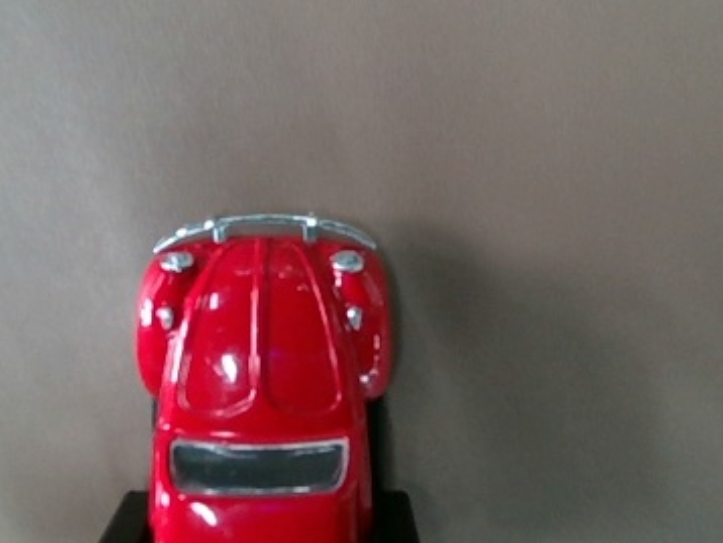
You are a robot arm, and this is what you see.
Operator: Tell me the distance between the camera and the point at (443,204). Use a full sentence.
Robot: The point at (443,204) has a depth from the camera of 16.1 centimeters.
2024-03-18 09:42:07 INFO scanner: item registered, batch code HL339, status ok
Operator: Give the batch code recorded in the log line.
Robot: HL339
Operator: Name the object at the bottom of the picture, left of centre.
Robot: A red toy car
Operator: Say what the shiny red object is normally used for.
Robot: Playing with
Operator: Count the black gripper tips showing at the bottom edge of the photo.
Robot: There are two black gripper tips.
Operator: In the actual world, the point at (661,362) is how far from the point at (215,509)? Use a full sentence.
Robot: The direct distance between the point at (661,362) and the point at (215,509) works out to 9.6 centimeters.
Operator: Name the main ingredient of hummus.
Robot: Chickpeas
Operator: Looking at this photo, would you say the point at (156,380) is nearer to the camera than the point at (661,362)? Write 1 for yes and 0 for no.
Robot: 1
